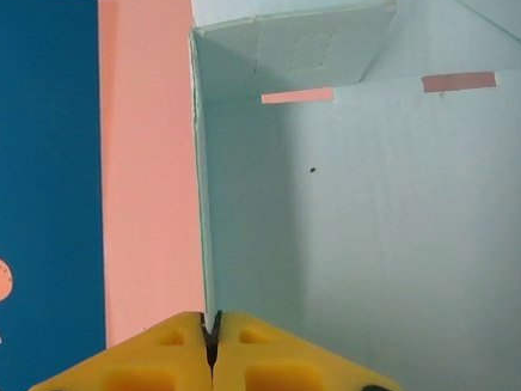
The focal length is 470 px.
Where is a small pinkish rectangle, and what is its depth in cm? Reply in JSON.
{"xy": [455, 81], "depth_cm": 13.2}
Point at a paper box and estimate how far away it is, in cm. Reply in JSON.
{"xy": [400, 219], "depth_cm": 12.8}
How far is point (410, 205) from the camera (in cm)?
12.8
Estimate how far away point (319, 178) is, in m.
0.130
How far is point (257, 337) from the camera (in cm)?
8.1
